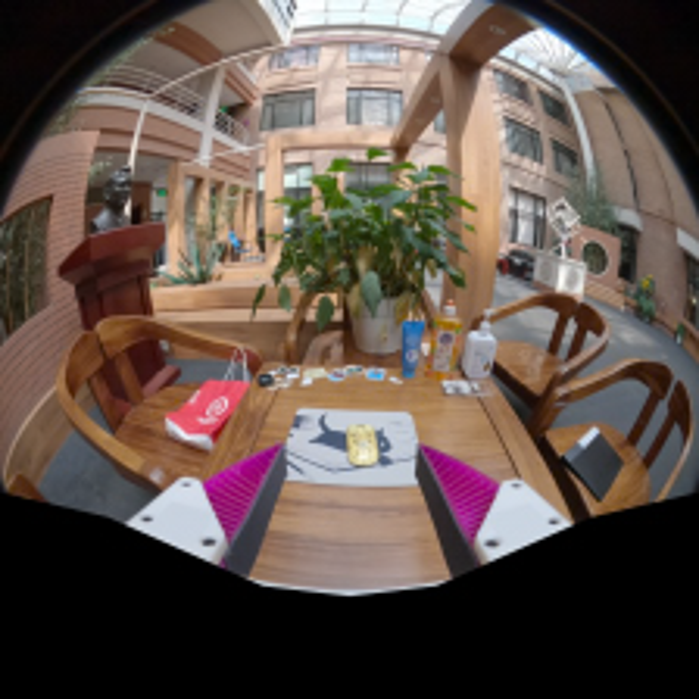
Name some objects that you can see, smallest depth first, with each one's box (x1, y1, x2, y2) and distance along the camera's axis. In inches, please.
1. yellow liquid bottle: [428, 300, 462, 381], 26.5 in
2. blue tube: [403, 321, 424, 378], 27.4 in
3. white pump bottle: [462, 309, 496, 381], 27.7 in
4. red paper bag: [165, 381, 250, 452], 28.3 in
5. wooden chair: [490, 293, 609, 409], 42.4 in
6. wooden chair: [281, 290, 437, 365], 53.3 in
7. white cube sculpture: [534, 250, 587, 300], 163.9 in

